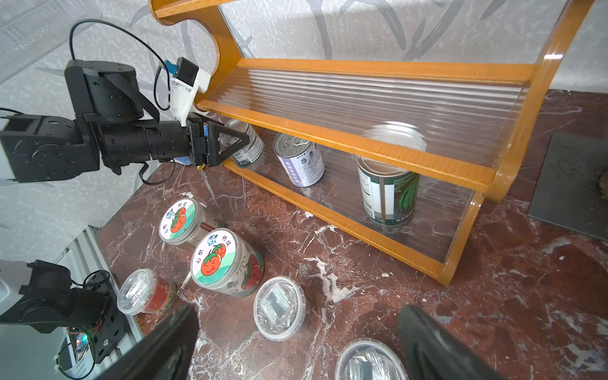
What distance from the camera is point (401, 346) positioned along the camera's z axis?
261 mm

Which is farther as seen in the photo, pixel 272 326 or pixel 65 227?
pixel 65 227

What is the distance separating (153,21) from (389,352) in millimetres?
884

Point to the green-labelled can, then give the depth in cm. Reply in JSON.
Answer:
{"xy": [388, 194], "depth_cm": 25.4}

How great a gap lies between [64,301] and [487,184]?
629mm

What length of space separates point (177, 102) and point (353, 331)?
41.3cm

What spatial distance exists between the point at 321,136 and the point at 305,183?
15.2cm

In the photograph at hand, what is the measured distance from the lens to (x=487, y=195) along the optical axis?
17.4cm

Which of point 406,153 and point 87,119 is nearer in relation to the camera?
point 406,153

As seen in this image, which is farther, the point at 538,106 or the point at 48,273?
the point at 48,273

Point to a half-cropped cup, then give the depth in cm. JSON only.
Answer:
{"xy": [368, 362], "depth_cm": 21.8}

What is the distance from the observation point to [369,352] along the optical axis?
0.22 meters

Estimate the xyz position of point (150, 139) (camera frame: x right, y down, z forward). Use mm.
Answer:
(-221, -73, 322)

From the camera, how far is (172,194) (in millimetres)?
579

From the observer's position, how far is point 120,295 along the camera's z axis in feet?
1.22

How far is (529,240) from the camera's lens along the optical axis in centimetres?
27.0

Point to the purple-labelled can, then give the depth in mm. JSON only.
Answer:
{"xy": [301, 162], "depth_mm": 363}

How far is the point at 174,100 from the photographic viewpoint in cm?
34.7

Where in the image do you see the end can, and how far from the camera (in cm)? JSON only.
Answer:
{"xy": [252, 151], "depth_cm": 42.2}

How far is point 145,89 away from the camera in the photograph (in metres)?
0.65

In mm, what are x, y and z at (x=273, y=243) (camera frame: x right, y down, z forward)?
(-43, 89, 394)
